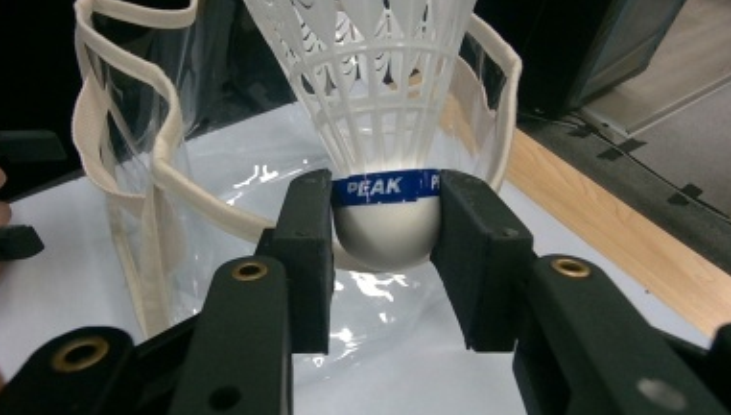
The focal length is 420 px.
distance camera to the point at (398, 241)	9.6 centimetres
lens-to-point at (518, 179) distance	47.9 centimetres
front-most of the point at (697, 202), the point at (651, 33)	the point at (697, 202)
estimated depth of the point at (47, 79)	48.2 centimetres
the point at (626, 250) vs the point at (244, 235) closest	the point at (244, 235)
